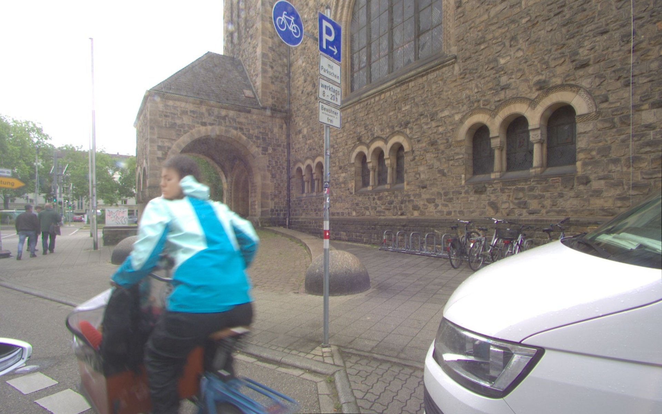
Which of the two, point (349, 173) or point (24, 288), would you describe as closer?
point (24, 288)

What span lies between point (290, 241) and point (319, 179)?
4515mm

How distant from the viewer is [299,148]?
18.4 m

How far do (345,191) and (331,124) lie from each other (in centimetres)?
1122

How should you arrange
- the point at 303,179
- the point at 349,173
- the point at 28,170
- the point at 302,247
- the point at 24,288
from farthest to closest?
the point at 28,170, the point at 303,179, the point at 349,173, the point at 302,247, the point at 24,288

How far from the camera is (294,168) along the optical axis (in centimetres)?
1892

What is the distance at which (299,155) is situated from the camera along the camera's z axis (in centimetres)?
1857

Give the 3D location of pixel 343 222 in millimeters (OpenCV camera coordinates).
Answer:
(520, 392, 14889)

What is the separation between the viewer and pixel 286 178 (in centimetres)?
1930

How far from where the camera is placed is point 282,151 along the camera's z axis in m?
19.2

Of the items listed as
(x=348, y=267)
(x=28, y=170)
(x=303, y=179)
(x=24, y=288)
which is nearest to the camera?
(x=348, y=267)

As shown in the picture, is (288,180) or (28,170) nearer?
(288,180)

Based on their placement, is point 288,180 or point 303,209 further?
point 288,180

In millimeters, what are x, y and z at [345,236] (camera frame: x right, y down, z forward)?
(611, 974, 14799)

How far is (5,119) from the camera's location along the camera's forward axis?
56144 mm

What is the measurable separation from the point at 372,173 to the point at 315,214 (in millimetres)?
4498

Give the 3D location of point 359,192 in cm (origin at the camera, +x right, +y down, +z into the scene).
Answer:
(118, -85, 1419)

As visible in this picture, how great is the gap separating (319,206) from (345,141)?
3434mm

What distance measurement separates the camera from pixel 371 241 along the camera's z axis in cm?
1329

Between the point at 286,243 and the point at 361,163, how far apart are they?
4660mm

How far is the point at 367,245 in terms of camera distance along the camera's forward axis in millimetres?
13483

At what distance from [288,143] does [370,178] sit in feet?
23.3

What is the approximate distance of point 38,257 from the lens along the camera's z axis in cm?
1112
